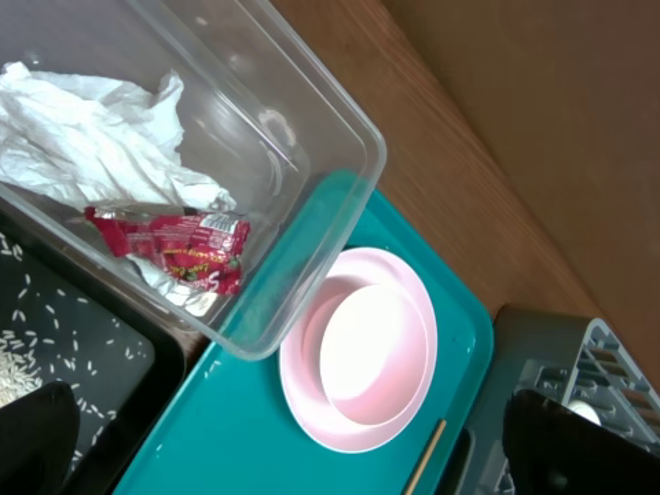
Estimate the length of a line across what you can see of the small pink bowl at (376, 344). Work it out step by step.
True size: about 13.1 cm
Edges: (360, 424), (388, 286)
Size in the image = sqrt((388 - 360)^2 + (424 - 286)^2) = 141 px
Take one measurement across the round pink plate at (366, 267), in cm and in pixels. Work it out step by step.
True size: about 18.3 cm
Edges: (311, 436), (416, 275)
Size in the image = sqrt((416 - 311)^2 + (436 - 275)^2) = 192 px
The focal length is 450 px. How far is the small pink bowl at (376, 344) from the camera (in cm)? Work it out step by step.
Depth = focal length * true size / size in the image = 450 * 13.1 / 141 = 41.8 cm
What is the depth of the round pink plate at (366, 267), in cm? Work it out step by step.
Depth = focal length * true size / size in the image = 450 * 18.3 / 192 = 42.9 cm
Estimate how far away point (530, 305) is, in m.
0.591
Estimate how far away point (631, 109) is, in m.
0.416
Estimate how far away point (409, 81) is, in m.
0.486
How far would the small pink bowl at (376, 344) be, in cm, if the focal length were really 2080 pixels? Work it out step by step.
Depth = focal length * true size / size in the image = 2080 * 13.1 / 141 = 193.2 cm
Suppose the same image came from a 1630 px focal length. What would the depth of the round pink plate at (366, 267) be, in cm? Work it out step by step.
Depth = focal length * true size / size in the image = 1630 * 18.3 / 192 = 155.4 cm
